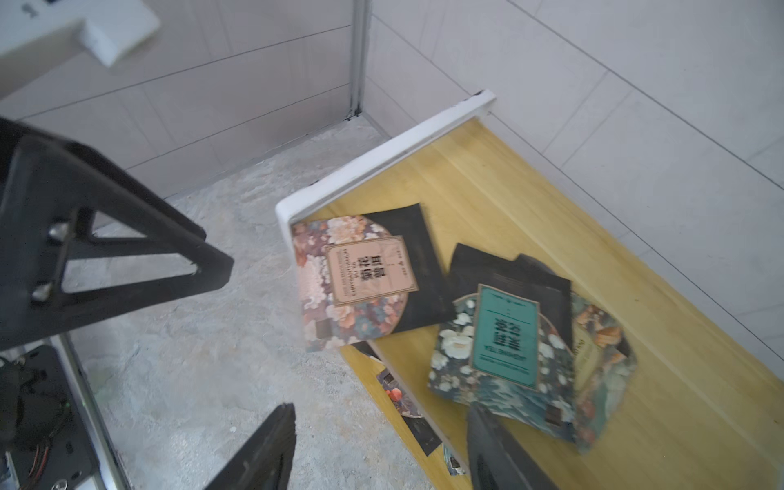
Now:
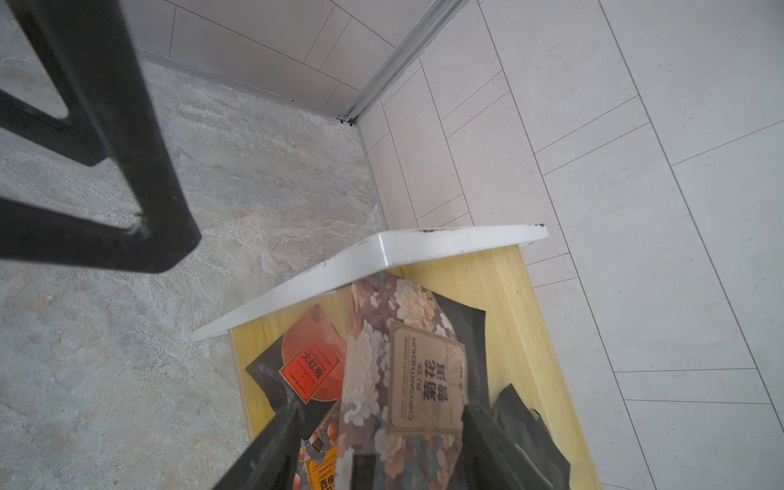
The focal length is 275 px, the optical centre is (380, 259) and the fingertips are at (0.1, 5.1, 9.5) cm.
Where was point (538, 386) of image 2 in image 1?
[529, 232]
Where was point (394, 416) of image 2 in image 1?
[339, 297]
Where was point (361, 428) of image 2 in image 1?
[316, 309]
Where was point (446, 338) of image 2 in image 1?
[377, 238]
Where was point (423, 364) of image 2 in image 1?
[357, 261]
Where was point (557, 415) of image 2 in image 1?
[567, 247]
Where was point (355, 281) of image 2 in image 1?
[293, 237]
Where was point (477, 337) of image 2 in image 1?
[417, 225]
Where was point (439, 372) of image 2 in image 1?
[374, 261]
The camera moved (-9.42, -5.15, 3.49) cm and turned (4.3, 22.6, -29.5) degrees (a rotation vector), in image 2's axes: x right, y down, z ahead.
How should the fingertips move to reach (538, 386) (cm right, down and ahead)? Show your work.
Same point in image 1: (529, 232)
Lens distortion: small
With the camera's turn undone = (529, 232) rotated by (-4.3, -22.6, 29.5) degrees = (402, 297)
Disparity in x = 402 − 538 = -136 px
Pixels from centre = 402 − 380 = 22 px
Depth = (focal length × move right − pixels from centre × move ahead) / disparity = (275 × (-9.42) − 22 × 3.49) / (-136) = (-2590.5 − 76.78) / (-136) = -2667.28 / (-136) = 19.6 cm
Right of the camera ≈ 11.3 cm
Down from the camera ≈ 8.5 cm
Offset = (right, down, depth) − fingertips = (11.3, 8.5, 19.6) − (0.1, 5.1, 9.5) = (11.2, 3.4, 10.1) cm
Would closing now pinch that exact spot? no
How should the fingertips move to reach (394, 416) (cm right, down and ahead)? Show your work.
Same point in image 1: (339, 297)
Lens distortion: small
With the camera's turn undone = (339, 297) rotated by (-4.3, -22.6, 29.5) degrees = (195, 265)
Disparity in x = 195 − 394 = -199 px
Pixels from centre = 195 − 380 = -185 px
Depth = (focal length × move right − pixels from centre × move ahead) / disparity = (275 × (-9.42) − (-185) × 3.49) / (-199) = (-2590.5 − (-645.65)) / (-199) = -1944.85 / (-199) = 9.8 cm
Right of the camera ≈ 0.5 cm
Down from the camera ≈ 5.2 cm
Offset = (right, down, depth) − fingertips = (0.5, 5.2, 9.8) − (0.1, 5.1, 9.5) = (0.4, 0.1, 0.3) cm
Would closing now pinch that exact spot? yes
